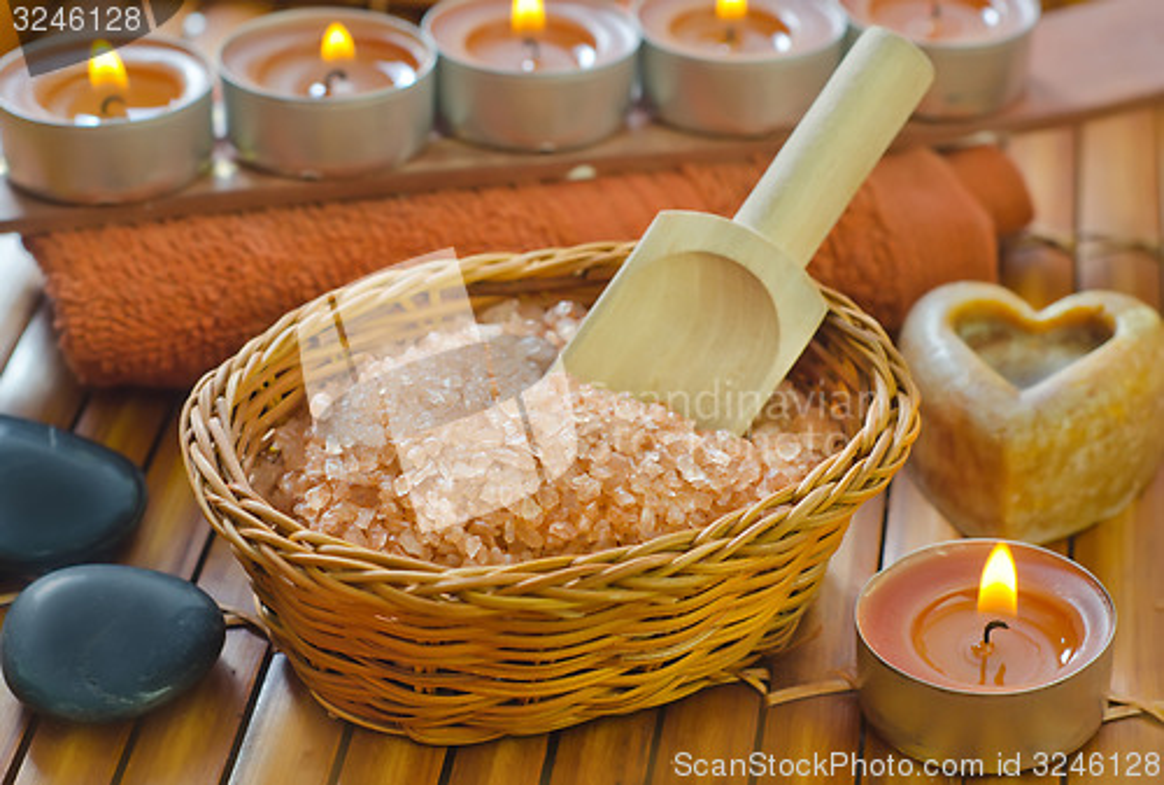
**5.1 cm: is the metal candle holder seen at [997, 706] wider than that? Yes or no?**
No.

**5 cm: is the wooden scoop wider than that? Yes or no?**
No.

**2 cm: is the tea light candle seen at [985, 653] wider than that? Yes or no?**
Yes.

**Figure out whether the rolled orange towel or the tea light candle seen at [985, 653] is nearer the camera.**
The tea light candle.

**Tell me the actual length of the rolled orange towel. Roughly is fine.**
Around 18 cm.

